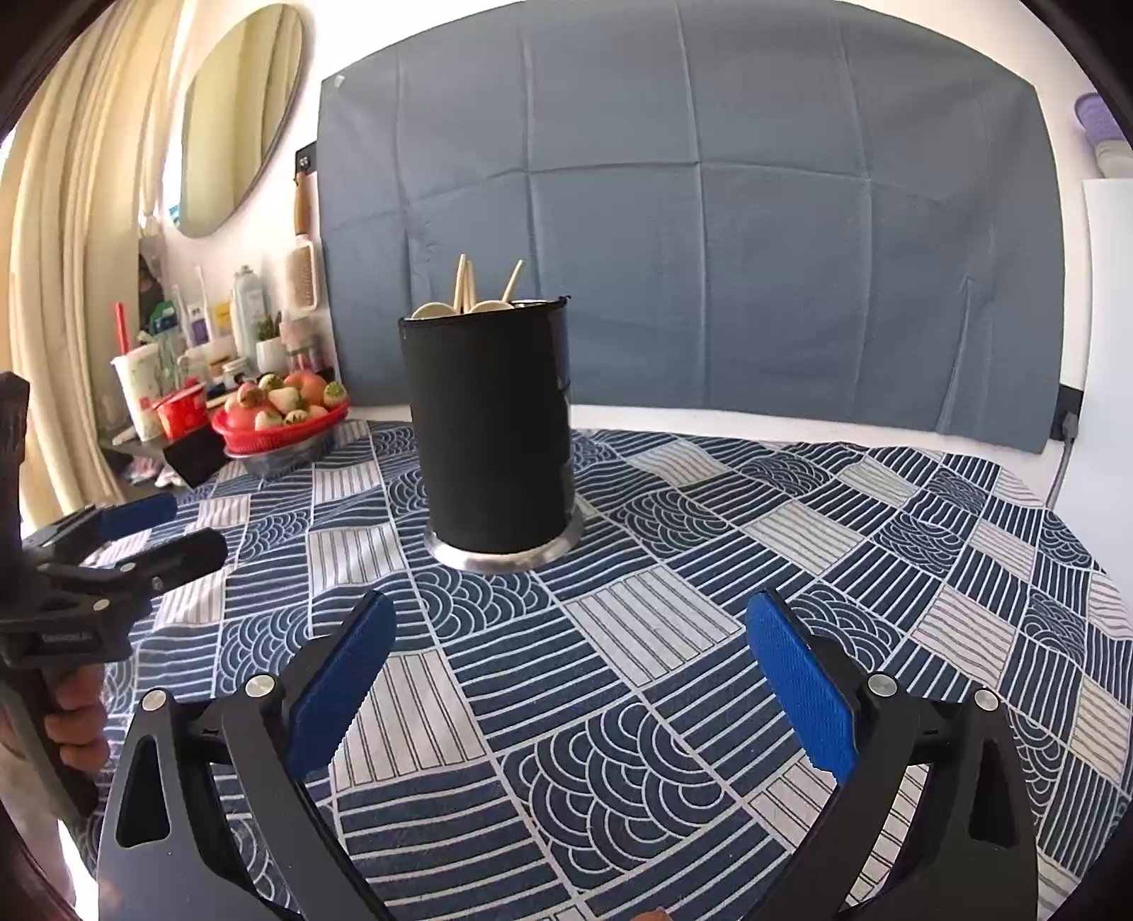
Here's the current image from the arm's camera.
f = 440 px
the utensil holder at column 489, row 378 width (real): 95 millimetres
